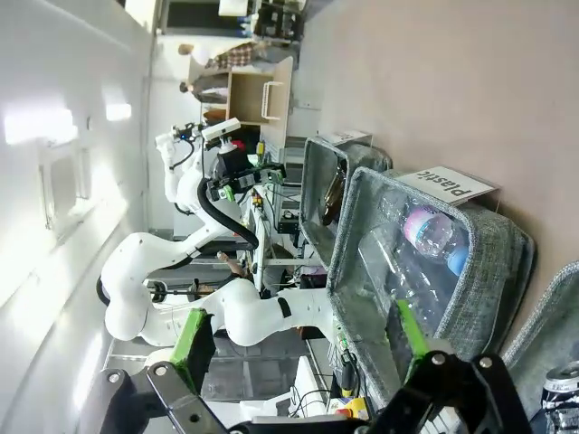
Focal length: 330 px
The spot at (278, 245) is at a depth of 306.9cm.
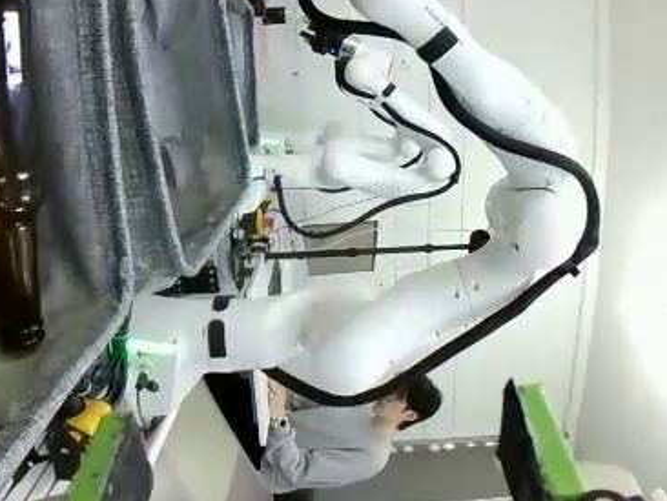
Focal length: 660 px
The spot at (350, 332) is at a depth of 92.7cm.
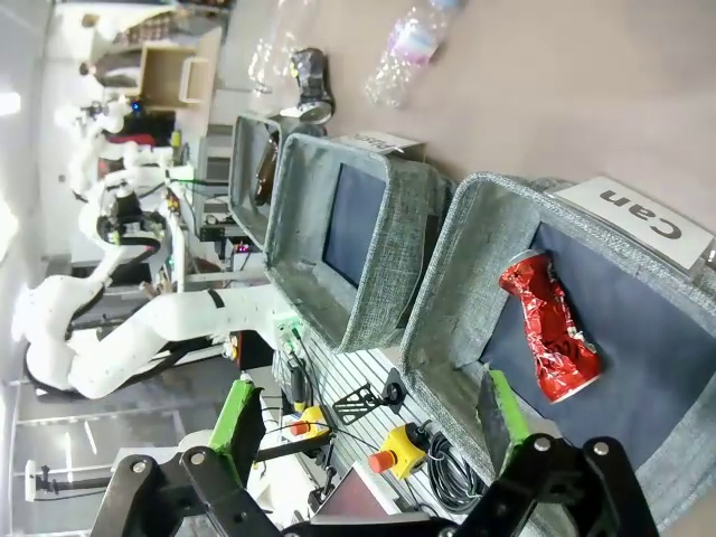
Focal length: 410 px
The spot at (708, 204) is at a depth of 21.4cm.
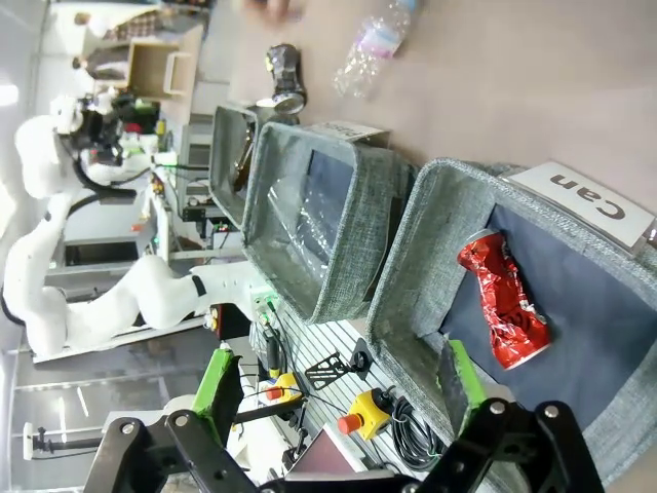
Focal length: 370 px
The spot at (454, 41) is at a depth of 35.9cm.
